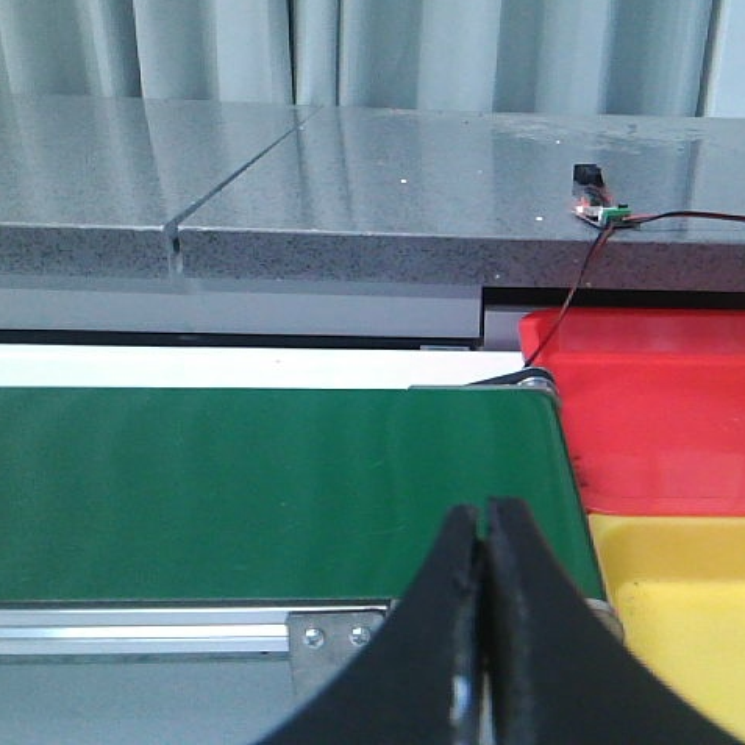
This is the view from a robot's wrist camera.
sideways offset the red plastic tray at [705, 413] vs gripper
Report lengths in centimeters. Tell me briefly. Answer: Something like 15cm to the right.
how much further does the gripper need to advance to be level with the red plastic tray
Report lengths in centimeters. Tell me briefly. Answer: Around 38cm to go.
